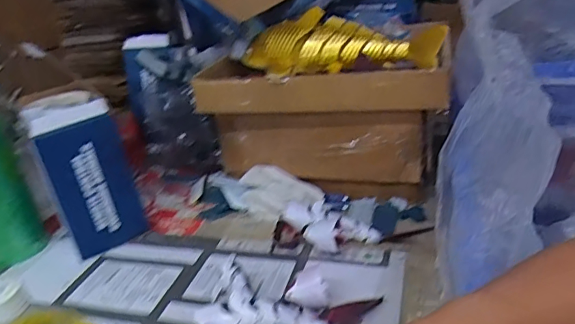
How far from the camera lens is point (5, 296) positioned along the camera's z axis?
0.335 meters

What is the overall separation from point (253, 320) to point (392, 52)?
38.6cm

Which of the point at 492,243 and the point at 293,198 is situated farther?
the point at 293,198

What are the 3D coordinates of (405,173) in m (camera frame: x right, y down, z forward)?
(0.183, 0.018, 0.742)

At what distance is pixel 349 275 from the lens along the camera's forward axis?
61.3 centimetres

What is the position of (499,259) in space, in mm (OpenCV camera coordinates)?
(195, 89, 438)

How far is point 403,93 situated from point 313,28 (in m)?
0.155

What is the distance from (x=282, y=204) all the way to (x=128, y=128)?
0.426 m

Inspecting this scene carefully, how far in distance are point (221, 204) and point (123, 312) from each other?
25.6 cm

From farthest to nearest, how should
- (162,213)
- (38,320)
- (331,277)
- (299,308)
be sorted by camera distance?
(162,213)
(331,277)
(299,308)
(38,320)

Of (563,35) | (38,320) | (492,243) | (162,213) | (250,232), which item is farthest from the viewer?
(563,35)

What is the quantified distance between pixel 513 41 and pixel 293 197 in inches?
16.50

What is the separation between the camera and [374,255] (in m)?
0.653

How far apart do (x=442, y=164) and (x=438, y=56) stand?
0.169m

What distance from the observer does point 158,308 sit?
0.595 metres

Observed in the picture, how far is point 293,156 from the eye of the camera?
30.30 inches

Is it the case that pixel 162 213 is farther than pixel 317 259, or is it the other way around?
pixel 162 213

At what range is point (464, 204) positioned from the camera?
21.75 inches

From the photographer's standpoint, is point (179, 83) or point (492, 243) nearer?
point (492, 243)

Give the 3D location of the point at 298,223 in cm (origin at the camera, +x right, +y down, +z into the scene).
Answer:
(1.7, 9.1, 70.0)

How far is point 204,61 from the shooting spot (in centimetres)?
103.0

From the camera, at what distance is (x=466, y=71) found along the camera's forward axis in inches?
30.79

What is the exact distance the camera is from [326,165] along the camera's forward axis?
76.3 cm
